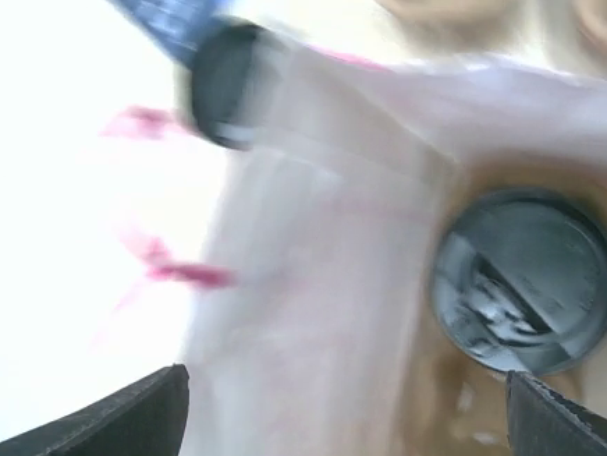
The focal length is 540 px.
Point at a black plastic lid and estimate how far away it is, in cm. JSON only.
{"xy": [227, 64], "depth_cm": 42.7}
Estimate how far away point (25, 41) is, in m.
0.538
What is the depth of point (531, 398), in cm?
12.4
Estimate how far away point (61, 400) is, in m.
0.545
